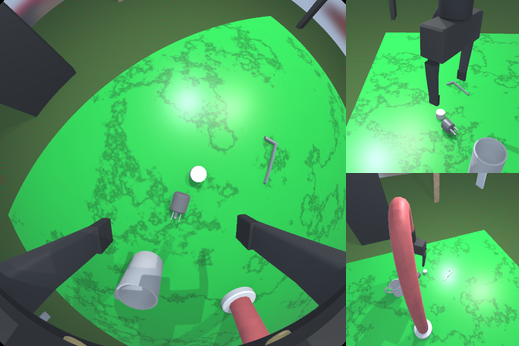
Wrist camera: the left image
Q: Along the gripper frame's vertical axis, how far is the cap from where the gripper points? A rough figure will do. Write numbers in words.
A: Five centimetres up
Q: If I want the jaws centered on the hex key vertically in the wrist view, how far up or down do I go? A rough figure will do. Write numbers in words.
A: Eight centimetres up
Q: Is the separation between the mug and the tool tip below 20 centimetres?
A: Yes
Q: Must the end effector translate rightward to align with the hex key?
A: Yes
